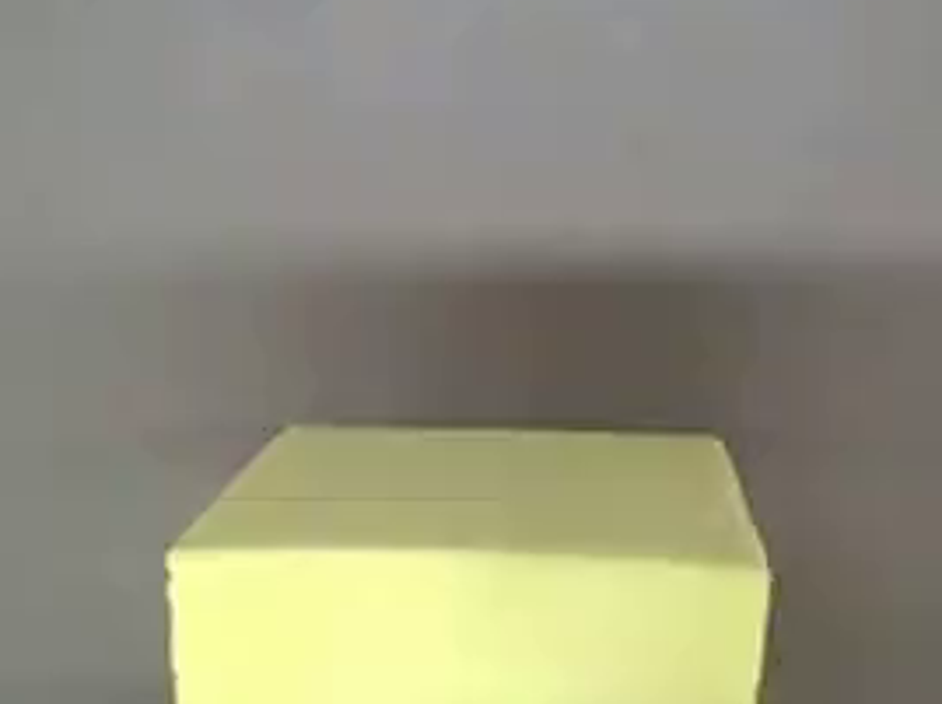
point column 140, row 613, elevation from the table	0 cm
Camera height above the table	20 cm
